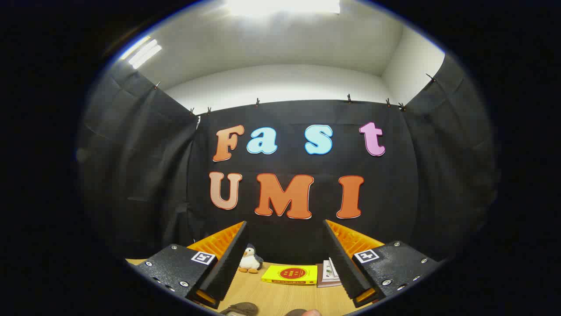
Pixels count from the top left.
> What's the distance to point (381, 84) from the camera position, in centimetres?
around 144.2 cm
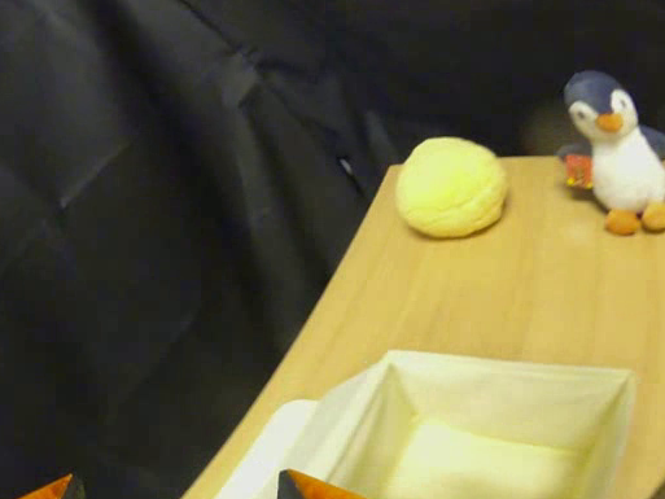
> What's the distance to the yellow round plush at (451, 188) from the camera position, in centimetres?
around 57.6 cm
